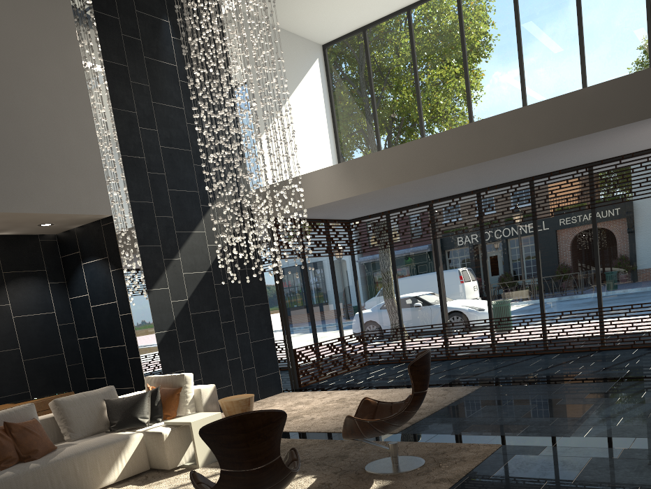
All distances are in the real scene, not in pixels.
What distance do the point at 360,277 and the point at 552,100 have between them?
5.19 metres

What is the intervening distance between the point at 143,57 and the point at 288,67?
3.20 m

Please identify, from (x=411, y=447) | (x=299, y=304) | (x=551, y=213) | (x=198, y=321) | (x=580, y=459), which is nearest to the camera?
(x=580, y=459)

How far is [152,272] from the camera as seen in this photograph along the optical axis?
26.3ft

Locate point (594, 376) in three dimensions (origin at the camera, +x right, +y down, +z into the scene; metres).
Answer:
(3.34, 1.59, 7.31)

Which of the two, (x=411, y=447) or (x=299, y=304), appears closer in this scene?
(x=411, y=447)

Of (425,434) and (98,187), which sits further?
(98,187)

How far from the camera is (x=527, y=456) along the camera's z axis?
14.6 feet

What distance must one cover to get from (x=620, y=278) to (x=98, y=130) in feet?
24.7

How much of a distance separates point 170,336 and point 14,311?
6.40 ft

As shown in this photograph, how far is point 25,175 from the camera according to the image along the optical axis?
22.7ft

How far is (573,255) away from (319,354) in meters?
4.39

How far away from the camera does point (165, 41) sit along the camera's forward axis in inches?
355

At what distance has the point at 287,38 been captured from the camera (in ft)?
37.3

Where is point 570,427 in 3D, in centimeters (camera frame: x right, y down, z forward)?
(216, 158, 510)

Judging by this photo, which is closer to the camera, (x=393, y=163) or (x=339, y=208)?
(x=393, y=163)

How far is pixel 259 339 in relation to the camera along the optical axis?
30.9 feet

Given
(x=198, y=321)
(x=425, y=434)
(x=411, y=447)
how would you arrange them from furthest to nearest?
1. (x=198, y=321)
2. (x=425, y=434)
3. (x=411, y=447)

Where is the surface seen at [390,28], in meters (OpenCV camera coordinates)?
(1.09, -3.54, 11.46)

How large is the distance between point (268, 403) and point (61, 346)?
2.97 m

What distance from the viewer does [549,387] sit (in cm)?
698

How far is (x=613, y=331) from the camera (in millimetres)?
9147

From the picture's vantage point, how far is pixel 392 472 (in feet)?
14.6
